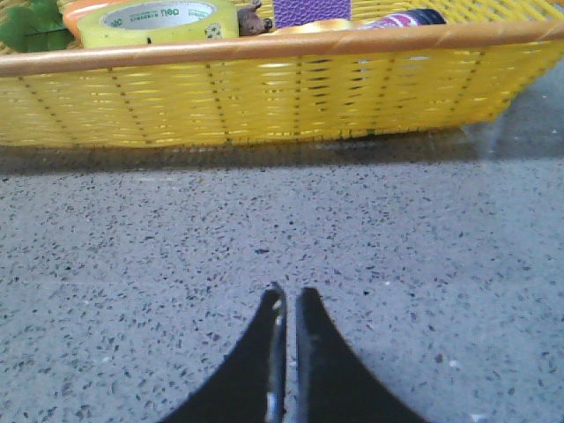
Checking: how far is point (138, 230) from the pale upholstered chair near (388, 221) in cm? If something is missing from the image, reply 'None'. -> None
I want to know how far point (25, 108) is from the camera. In cm, please. -> 22.8 cm
What is the direct line distance between point (232, 92) and the yellow basket near (265, 98) in cm? If something is missing from the image, reply 'None'. -> 1.7 cm
Report the depth value at point (440, 278). In cm, please. -> 17.4 cm
